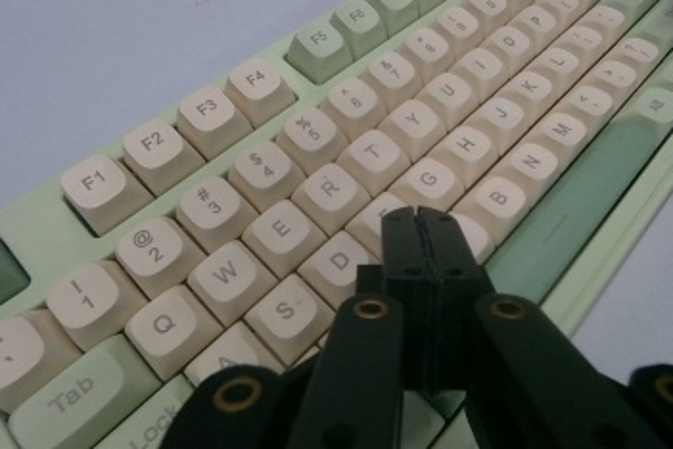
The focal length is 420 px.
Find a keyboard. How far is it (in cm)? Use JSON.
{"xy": [509, 108], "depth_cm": 14.4}
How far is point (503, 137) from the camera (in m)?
0.139
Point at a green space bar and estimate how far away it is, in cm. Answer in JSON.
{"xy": [532, 259], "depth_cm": 11.7}
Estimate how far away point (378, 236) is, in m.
0.117
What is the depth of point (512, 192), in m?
0.126
